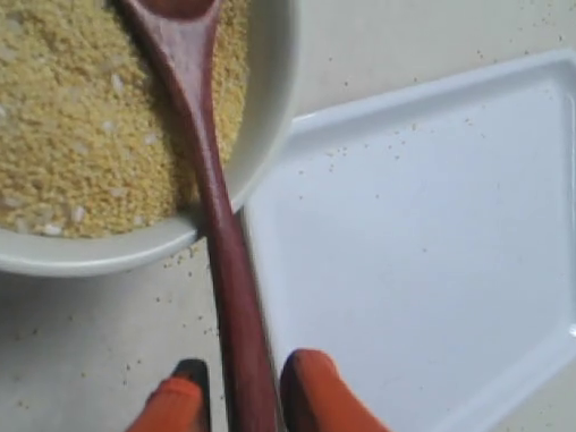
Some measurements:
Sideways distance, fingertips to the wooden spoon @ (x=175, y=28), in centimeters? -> 1.9 centimeters left.
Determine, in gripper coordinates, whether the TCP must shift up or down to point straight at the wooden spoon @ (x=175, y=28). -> Up.
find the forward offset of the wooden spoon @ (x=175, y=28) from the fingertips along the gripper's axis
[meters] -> About 0.050 meters.
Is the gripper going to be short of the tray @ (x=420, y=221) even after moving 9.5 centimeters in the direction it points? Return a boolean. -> True
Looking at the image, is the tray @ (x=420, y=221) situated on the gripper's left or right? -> Right.
